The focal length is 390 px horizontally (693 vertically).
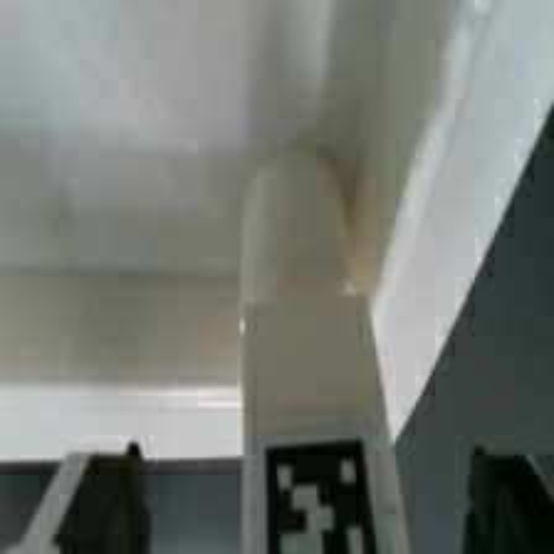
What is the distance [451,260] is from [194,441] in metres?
0.087

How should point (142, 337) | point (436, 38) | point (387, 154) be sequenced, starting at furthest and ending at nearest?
1. point (142, 337)
2. point (387, 154)
3. point (436, 38)

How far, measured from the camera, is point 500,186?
9.1 centimetres

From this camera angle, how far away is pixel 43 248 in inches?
4.87

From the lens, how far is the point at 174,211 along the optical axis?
0.397 feet

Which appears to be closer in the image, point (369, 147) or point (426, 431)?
point (369, 147)

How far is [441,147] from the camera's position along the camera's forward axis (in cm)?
8.4

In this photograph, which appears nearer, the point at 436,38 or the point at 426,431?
the point at 436,38

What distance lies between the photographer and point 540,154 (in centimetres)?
12.8

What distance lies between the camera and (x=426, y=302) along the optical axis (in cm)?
10.9

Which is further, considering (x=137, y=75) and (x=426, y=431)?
(x=426, y=431)

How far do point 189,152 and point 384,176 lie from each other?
54 millimetres

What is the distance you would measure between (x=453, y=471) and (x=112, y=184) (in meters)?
0.213

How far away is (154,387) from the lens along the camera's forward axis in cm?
11.8

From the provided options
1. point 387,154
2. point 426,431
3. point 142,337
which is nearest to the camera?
point 387,154

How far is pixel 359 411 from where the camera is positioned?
83 mm

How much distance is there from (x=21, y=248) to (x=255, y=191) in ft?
0.248

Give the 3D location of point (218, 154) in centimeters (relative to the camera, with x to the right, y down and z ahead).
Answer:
(-1.8, -1.9, 11.3)

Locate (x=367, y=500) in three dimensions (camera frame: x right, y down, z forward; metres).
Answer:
(0.017, 0.025, 0.076)

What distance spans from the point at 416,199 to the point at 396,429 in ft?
0.224

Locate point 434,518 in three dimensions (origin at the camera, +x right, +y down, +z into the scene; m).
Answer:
(0.105, 0.095, 0.269)

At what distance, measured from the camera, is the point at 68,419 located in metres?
0.121

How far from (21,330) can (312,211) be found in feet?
0.298
